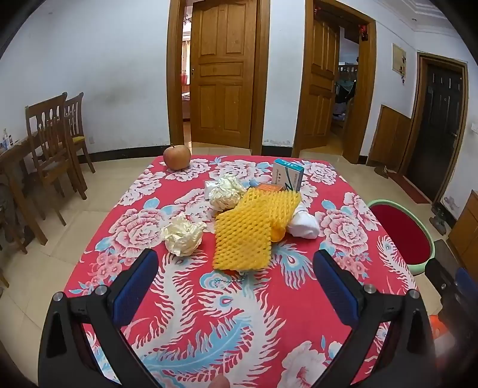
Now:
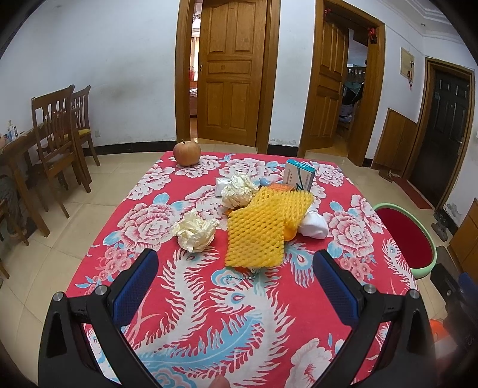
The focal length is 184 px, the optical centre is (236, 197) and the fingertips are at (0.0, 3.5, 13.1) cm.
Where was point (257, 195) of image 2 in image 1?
[245, 197]
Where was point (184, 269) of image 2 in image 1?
[173, 273]
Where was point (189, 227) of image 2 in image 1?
[177, 231]
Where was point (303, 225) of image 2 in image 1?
[292, 225]
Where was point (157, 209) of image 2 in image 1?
[147, 214]
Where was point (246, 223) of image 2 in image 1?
[233, 225]
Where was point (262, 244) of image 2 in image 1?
[249, 246]
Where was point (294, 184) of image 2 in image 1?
[283, 184]
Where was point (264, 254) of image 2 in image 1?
[251, 256]
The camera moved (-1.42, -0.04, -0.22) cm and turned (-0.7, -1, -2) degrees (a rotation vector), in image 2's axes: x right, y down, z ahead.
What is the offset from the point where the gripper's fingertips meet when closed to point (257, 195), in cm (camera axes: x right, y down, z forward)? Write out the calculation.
In image 1: (245, 197)
Lens distortion: small
With the camera's turn undone = (245, 197) rotated by (0.7, 1, 2) degrees = (248, 195)
Parallax in x = 248 - 257 = -9 px, too small to triangulate
Depth by eye ≈ 25.8 cm
Right of the camera = (x - centre x) * depth / focal length = (257 - 236) * 25.8 / 184 = 2.9 cm
Down from the camera = (y - centre y) * depth / focal length = (195 - 197) * 25.8 / 184 = -0.3 cm
From the fingertips = (right, down, depth) - fingertips = (2.9, -0.3, 25.8) - (0.0, 3.5, 13.1) = (2.9, -3.8, 12.7) cm
If I closed now, would that point be between the fingertips? no
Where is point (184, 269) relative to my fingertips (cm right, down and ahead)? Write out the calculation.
In image 1: (173, 273)
Lens distortion: too large to triangulate
Depth by eye ≈ 21.6 cm
Right of the camera ≈ -6.7 cm
Down from the camera ≈ 9.2 cm
From the fingertips = (right, down, depth) - fingertips = (-6.7, 9.2, 21.6) - (0.0, 3.5, 13.1) = (-6.7, 5.7, 8.5) cm
If I closed now, would that point be between the fingertips? no
